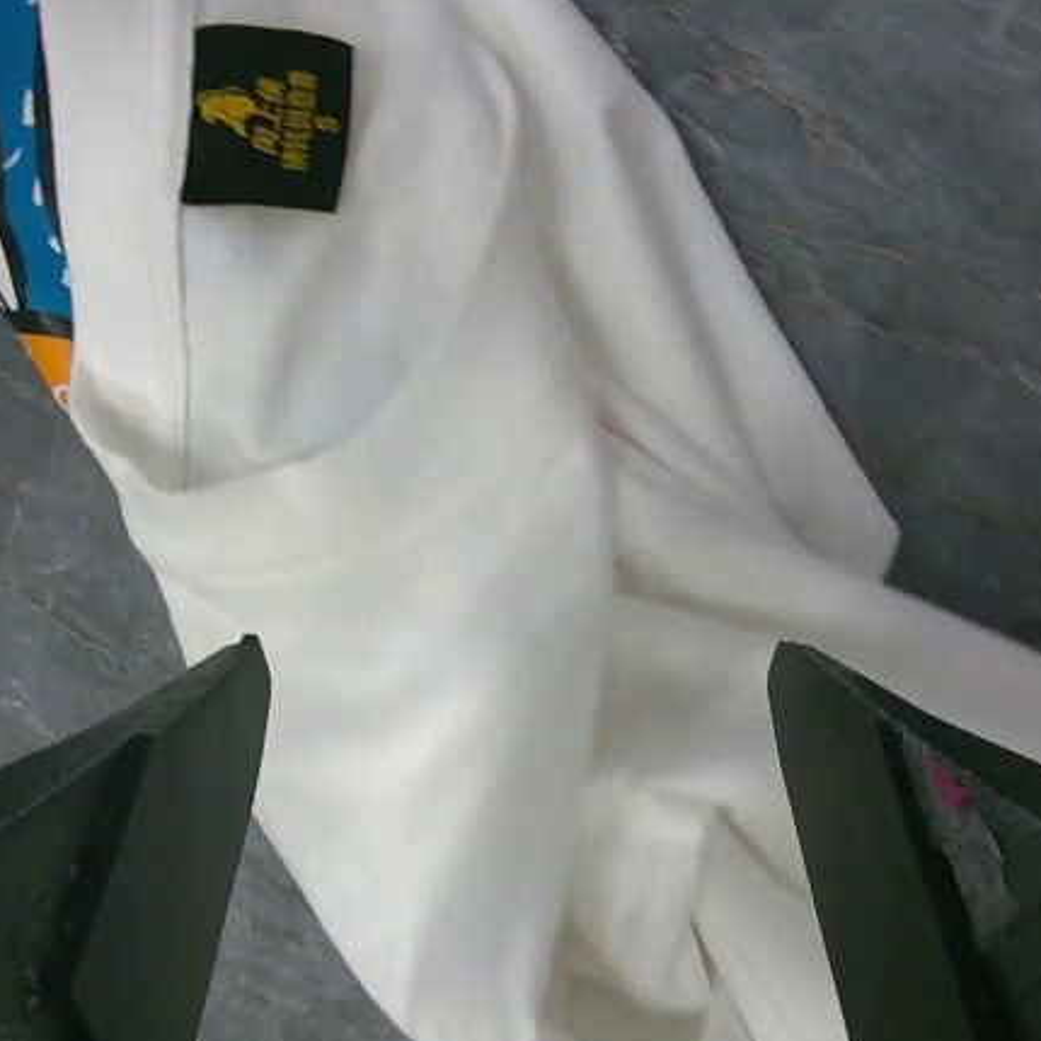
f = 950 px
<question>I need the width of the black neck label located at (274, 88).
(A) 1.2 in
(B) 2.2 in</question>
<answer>(A)</answer>
